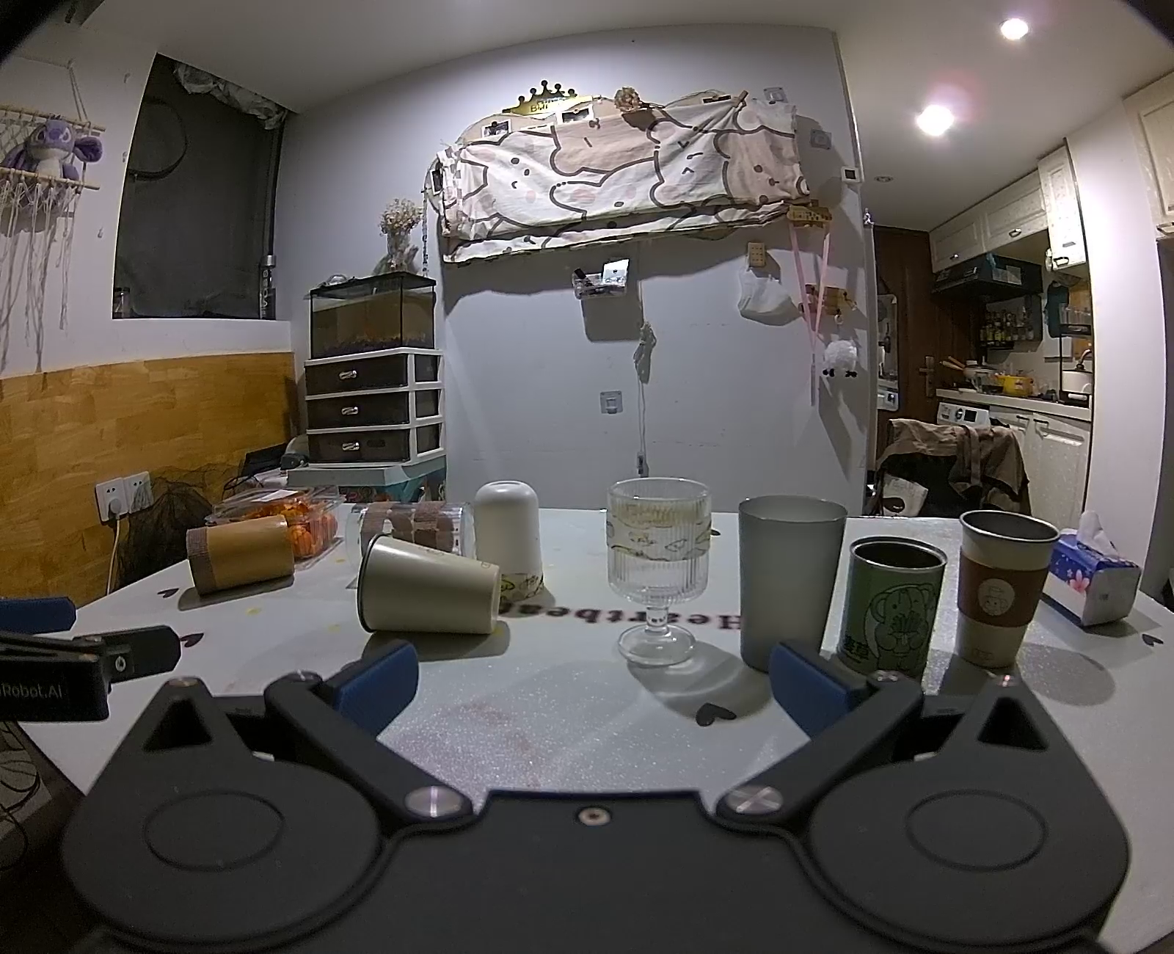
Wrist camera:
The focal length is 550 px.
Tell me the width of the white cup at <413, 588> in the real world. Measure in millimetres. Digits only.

65

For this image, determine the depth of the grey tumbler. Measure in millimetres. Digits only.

327

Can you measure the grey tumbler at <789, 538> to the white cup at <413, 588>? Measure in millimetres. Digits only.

269

